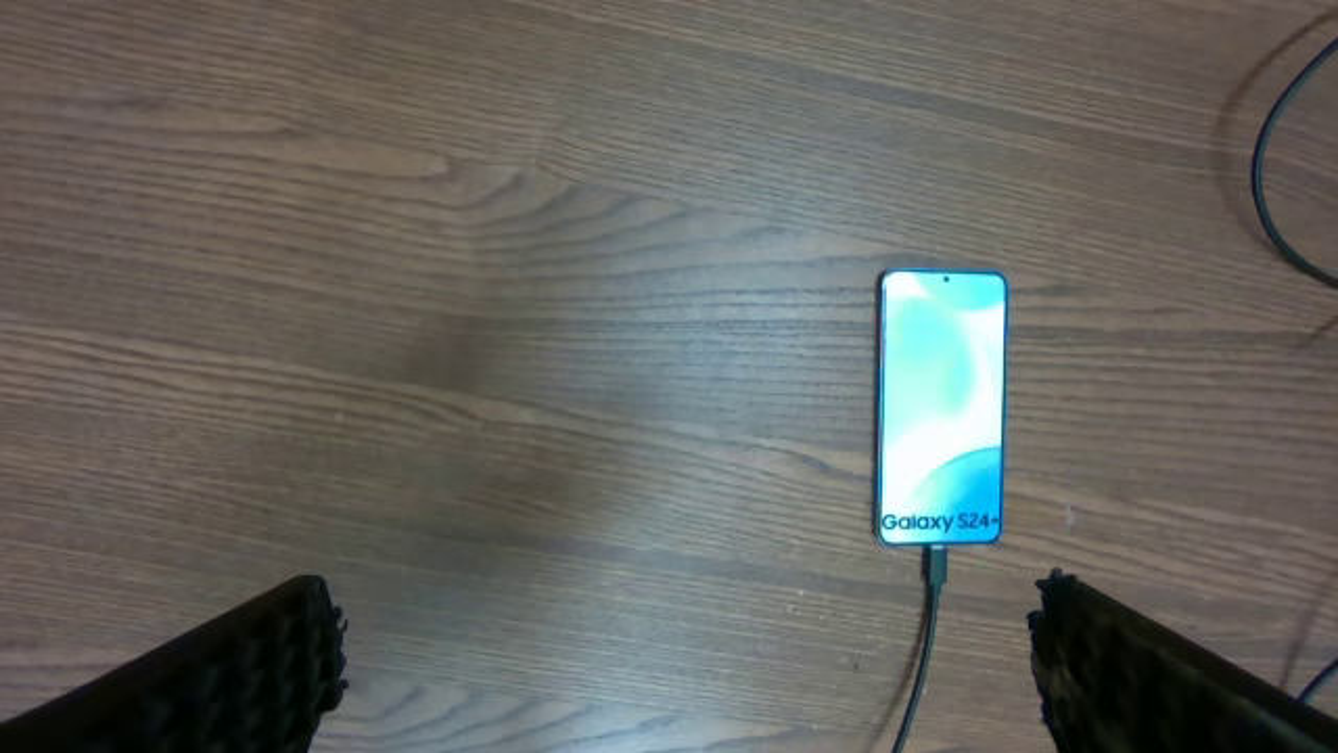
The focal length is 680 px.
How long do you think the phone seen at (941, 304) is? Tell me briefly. Somewhere around 0.156 m.
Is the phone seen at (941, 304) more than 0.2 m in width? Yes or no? No.
